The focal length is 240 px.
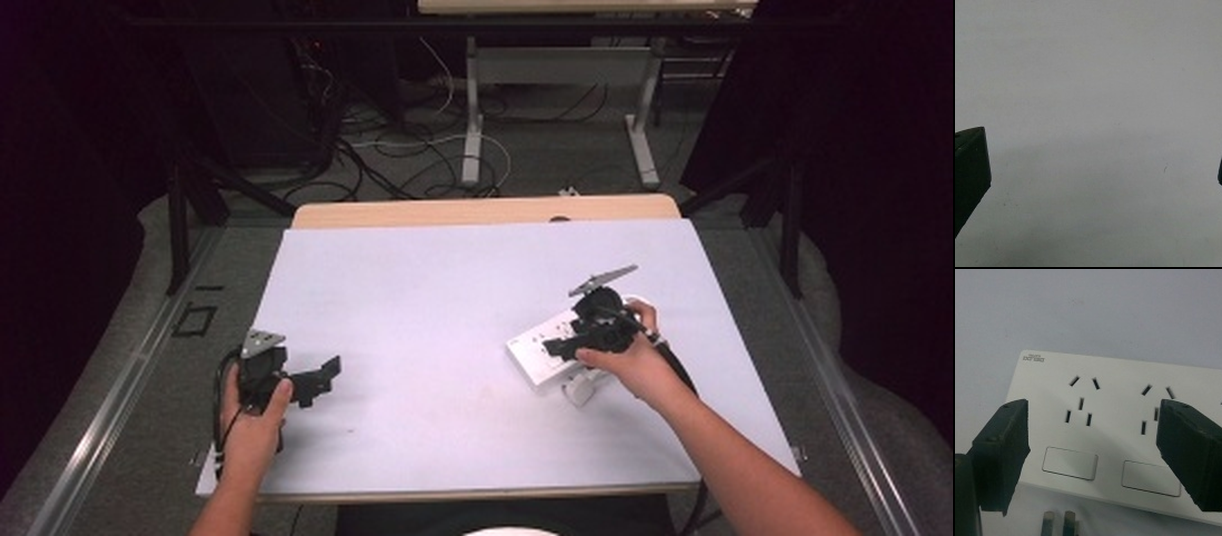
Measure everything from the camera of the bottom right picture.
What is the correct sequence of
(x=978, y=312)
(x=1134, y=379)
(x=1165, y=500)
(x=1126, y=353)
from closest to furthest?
1. (x=1165, y=500)
2. (x=1134, y=379)
3. (x=1126, y=353)
4. (x=978, y=312)

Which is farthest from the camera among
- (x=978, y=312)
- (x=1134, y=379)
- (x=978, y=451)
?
(x=978, y=312)

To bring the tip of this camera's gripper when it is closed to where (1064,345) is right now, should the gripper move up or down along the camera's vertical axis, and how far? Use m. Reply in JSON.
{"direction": "up", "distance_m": 0.052}

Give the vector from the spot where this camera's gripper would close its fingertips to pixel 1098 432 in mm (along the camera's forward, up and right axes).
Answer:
(29, -11, 5)

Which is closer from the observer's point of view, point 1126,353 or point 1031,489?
point 1031,489

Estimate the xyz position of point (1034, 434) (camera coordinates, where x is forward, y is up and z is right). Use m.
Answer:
(0.144, -0.019, -0.033)

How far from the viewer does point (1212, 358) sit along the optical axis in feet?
0.59

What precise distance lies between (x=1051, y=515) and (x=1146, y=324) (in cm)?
15.5

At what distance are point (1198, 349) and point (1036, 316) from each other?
0.13 meters

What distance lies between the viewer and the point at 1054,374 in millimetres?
157

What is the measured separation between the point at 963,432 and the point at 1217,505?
0.535ft

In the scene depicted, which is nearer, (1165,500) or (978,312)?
(1165,500)

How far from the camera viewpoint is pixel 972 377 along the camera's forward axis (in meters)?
0.19

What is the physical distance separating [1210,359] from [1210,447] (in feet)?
0.42

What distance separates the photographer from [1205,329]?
18.9cm

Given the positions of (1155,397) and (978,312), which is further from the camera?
(978,312)

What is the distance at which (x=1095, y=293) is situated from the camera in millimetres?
209

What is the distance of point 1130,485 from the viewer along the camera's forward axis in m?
0.13

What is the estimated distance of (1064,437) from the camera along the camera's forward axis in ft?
0.47

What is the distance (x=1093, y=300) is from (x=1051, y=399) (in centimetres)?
10.5

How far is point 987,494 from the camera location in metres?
0.07

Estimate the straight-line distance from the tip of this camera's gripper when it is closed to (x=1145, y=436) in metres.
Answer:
0.04

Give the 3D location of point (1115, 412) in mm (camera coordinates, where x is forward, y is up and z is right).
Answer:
(145, -6, 16)

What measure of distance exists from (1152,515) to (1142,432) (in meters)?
0.05

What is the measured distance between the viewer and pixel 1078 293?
0.689 ft

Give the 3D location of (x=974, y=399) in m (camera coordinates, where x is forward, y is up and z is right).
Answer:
(0.180, 0.002, -0.088)

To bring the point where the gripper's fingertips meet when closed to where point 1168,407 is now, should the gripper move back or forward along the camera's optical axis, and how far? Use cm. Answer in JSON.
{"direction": "back", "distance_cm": 2.0}
